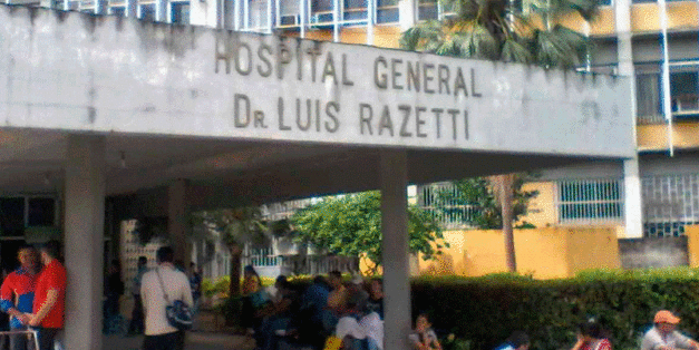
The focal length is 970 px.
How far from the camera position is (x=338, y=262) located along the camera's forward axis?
32.2 m

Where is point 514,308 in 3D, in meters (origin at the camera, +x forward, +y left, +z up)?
(13.81, -2.36, -1.90)

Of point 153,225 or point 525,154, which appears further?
point 153,225

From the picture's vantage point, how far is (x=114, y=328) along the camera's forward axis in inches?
796

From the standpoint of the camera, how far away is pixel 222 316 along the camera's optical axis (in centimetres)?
2155

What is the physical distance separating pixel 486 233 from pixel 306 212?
6046 mm

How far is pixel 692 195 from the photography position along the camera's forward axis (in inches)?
1220

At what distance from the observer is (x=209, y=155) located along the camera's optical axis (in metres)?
13.8

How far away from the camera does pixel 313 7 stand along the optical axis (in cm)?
3270

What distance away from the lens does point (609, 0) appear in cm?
3188

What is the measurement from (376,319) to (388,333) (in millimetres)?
1759

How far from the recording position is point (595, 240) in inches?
1117

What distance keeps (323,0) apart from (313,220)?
9582mm

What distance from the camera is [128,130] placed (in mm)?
9337

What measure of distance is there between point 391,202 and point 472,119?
1.89 meters

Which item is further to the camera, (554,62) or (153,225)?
(153,225)

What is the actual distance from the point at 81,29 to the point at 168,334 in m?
3.23

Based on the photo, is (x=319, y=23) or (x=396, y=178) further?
(x=319, y=23)

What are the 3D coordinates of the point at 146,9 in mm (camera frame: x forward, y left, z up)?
(32784, 6824, 5570)

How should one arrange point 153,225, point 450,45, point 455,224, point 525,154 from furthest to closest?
point 455,224 > point 153,225 > point 450,45 > point 525,154

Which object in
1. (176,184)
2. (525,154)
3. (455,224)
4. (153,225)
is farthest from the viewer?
(455,224)

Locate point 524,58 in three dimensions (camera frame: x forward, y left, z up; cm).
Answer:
(2172, -394, 262)

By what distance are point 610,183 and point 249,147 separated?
69.6 ft
